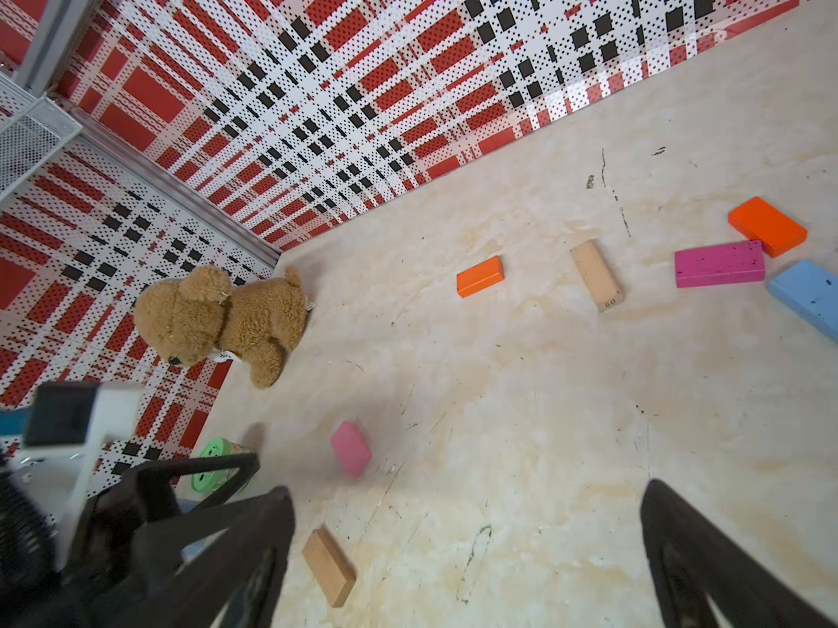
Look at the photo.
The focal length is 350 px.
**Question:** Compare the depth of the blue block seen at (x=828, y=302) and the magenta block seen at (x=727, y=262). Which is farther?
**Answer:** the magenta block

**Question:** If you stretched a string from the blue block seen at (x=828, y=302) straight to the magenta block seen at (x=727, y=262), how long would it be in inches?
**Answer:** 2.6in

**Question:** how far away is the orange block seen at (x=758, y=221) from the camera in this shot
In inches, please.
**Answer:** 11.6in

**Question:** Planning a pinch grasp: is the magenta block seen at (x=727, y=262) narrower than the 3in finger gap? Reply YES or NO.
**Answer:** YES

